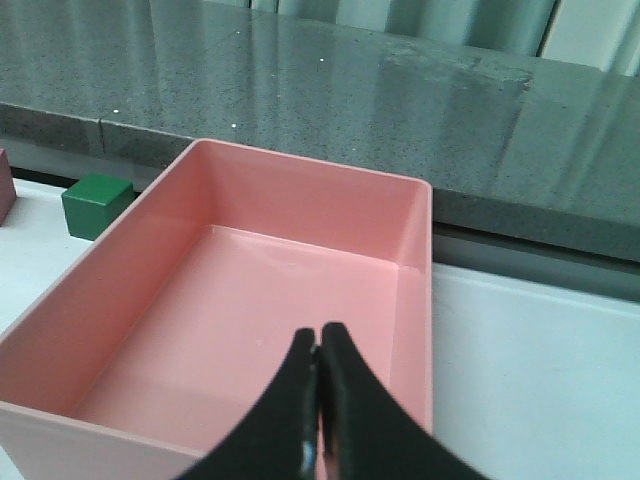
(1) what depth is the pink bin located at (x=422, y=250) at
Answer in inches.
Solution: The camera is 16.5 in from the pink bin located at (x=422, y=250).
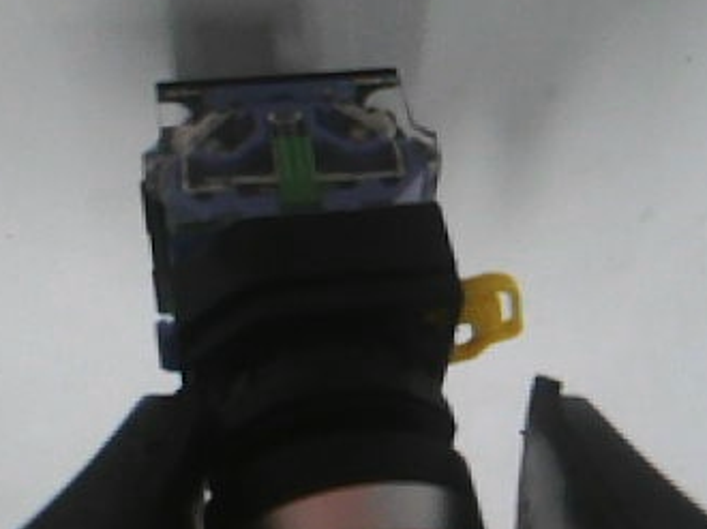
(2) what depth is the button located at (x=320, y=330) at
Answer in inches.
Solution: The camera is 4.4 in from the button located at (x=320, y=330).
